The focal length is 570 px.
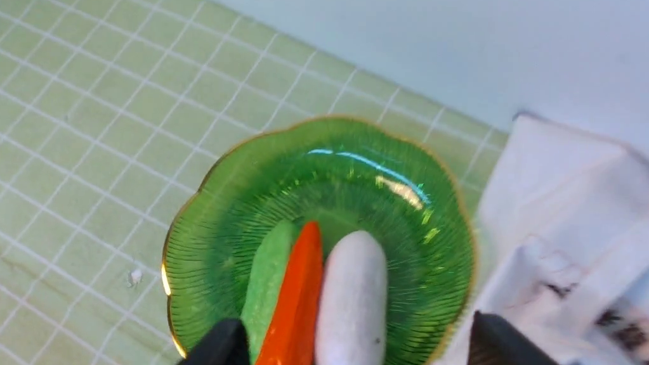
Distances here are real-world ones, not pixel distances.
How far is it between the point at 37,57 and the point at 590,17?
1.648ft

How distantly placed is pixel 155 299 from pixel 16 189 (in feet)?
0.57

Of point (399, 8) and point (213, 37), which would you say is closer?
point (399, 8)

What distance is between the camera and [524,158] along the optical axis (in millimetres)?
456

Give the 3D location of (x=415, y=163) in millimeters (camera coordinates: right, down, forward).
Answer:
(73, -15, 460)

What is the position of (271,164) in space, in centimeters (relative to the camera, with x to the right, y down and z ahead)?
(-4.4, -1.5, 47.9)

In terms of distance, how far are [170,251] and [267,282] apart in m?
0.09

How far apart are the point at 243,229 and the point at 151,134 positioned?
0.14 meters

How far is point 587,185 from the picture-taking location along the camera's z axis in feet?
1.35

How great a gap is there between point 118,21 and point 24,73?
0.345 ft

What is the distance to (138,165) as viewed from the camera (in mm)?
514

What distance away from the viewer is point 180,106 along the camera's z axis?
53.9 centimetres

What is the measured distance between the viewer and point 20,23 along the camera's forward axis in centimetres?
60.3

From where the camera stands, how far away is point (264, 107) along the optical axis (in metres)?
0.53

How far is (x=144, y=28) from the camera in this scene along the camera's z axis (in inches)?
23.06

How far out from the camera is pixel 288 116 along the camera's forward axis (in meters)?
0.52

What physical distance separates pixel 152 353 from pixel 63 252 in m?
0.12

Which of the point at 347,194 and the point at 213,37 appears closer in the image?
the point at 347,194

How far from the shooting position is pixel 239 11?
583 millimetres

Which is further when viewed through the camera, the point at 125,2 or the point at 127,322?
the point at 125,2

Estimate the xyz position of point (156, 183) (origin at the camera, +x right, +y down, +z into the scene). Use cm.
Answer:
(-14.7, 0.1, 50.3)
